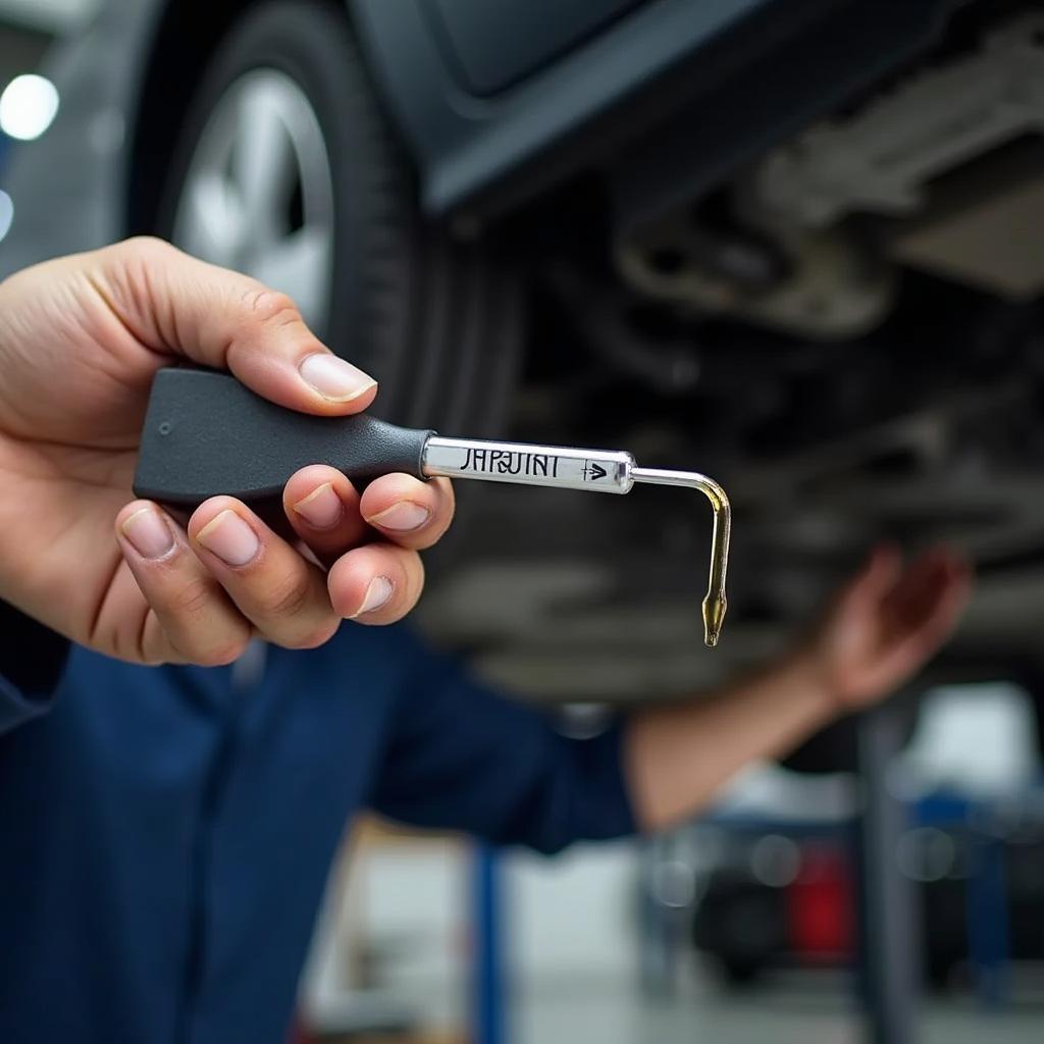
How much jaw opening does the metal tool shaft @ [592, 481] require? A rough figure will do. 0.01 m
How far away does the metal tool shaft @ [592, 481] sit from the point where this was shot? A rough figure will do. 0.47 m
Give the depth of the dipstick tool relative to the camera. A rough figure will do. 0.52 m
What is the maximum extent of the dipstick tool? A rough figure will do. 0.17 m
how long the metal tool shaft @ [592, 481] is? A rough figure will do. 0.08 m
